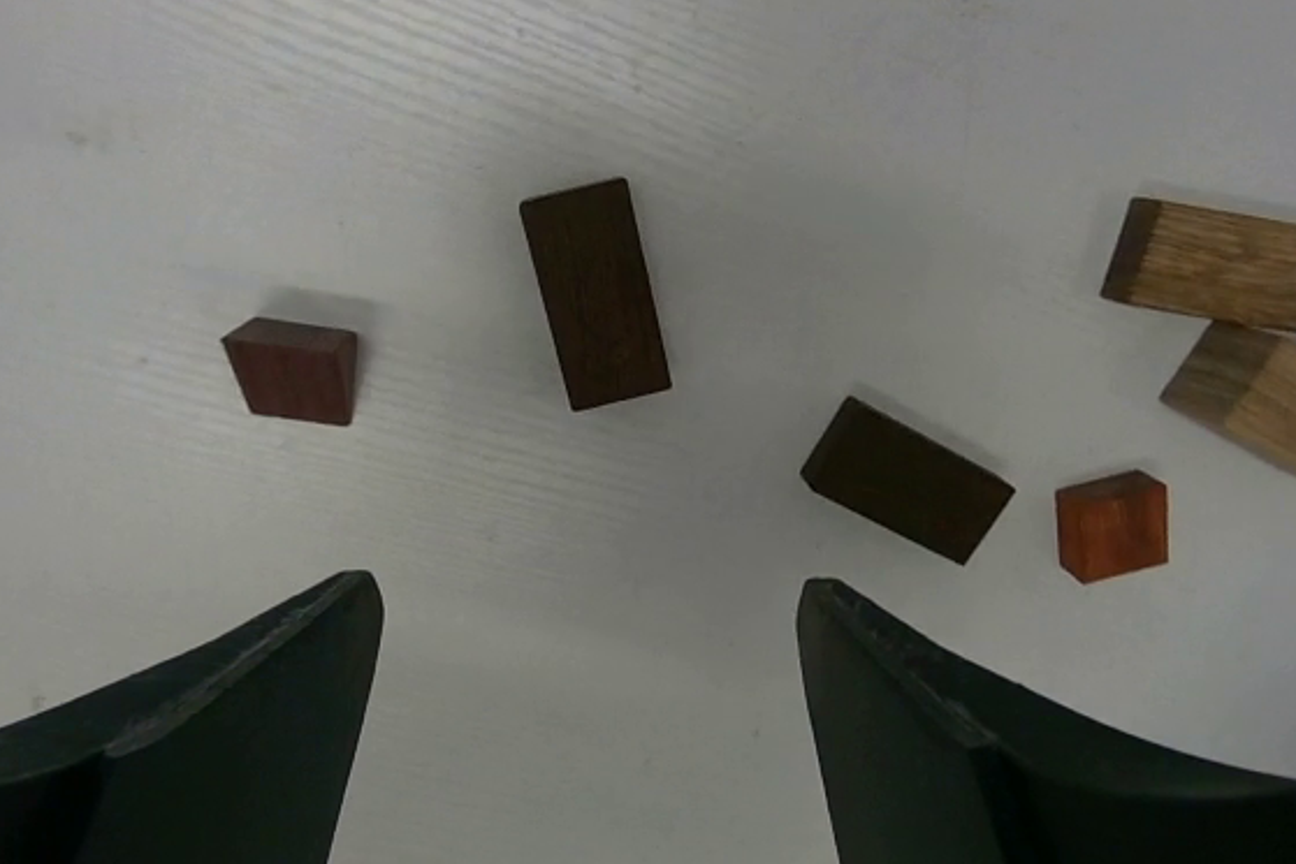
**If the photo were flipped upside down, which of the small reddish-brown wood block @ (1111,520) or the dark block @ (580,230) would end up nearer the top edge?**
the small reddish-brown wood block

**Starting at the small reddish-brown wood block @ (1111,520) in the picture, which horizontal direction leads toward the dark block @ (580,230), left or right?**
left

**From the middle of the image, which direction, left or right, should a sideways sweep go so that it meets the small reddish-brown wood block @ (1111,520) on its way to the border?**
right

